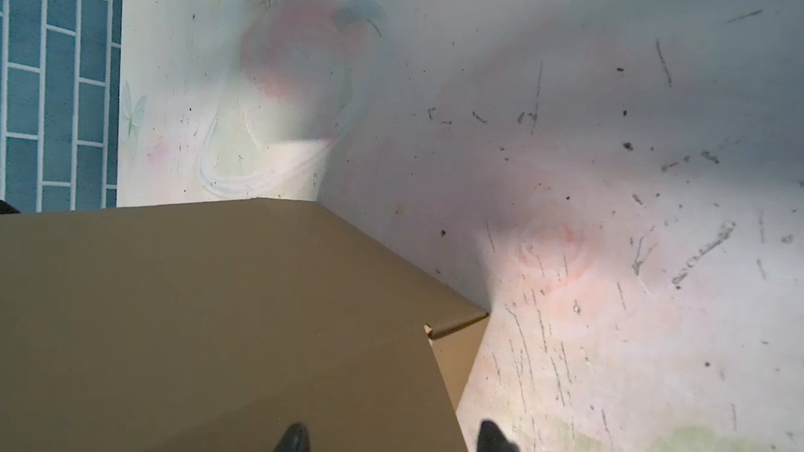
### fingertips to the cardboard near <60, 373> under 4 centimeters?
Nope

